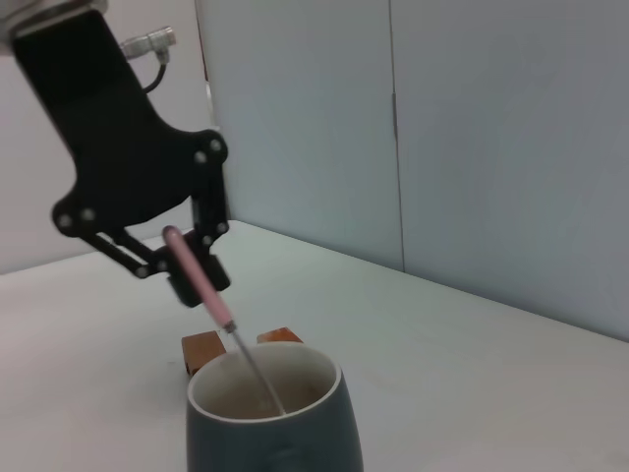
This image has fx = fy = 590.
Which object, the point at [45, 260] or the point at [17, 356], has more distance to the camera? The point at [45, 260] lies farther out.
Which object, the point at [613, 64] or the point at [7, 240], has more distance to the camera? The point at [7, 240] lies farther out.
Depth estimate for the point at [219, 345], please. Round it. 48 centimetres.
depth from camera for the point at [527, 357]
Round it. It's roughly 49 centimetres from the lens.
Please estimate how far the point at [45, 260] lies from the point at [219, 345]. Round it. Somewhere around 49 centimetres.
